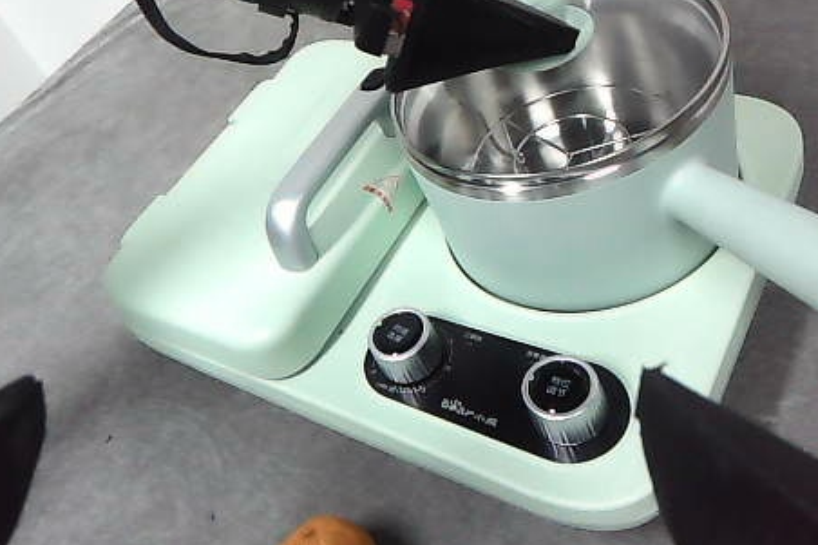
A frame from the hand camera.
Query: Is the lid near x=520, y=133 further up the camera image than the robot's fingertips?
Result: Yes.
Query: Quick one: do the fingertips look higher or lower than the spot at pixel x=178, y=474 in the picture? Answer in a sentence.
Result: The fingertips are higher in the picture.
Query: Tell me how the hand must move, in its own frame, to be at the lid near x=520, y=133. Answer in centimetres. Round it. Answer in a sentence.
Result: Using the gripper's own axes, the move from the fingertips to the lid near x=520, y=133 is 9 centimetres right, 5 centimetres down and 31 centimetres forward.
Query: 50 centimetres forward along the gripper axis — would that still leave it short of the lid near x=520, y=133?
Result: no
